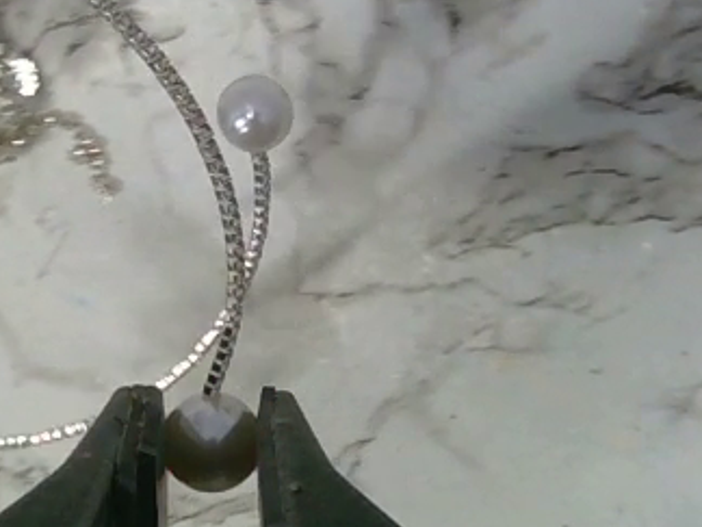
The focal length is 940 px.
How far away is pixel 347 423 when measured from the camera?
21.8 centimetres

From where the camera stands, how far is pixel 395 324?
0.204 m

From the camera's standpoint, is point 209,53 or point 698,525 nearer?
point 209,53

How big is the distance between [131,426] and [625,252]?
10.6 centimetres

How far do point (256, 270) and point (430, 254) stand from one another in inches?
1.42

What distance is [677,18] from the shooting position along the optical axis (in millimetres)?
165

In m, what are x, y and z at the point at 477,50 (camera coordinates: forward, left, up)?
(0.175, -0.022, 0.038)

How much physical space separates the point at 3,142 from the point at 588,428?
0.468ft

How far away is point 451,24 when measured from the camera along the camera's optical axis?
0.174 meters

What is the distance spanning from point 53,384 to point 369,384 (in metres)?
0.084

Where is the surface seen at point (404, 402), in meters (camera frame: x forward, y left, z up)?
(0.212, -0.011, -0.031)

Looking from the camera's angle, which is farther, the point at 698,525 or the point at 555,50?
the point at 698,525

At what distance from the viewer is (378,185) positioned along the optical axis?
0.191m

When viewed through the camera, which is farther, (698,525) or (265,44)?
(698,525)

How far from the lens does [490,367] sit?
20.3 centimetres

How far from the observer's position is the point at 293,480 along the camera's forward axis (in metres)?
0.101

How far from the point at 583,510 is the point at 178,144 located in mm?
120

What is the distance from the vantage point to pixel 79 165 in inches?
8.04

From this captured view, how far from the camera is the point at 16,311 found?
0.745ft

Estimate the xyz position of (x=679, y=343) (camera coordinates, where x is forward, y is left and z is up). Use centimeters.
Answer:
(19.1, -6.3, -1.6)

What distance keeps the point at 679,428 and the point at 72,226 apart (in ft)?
0.453
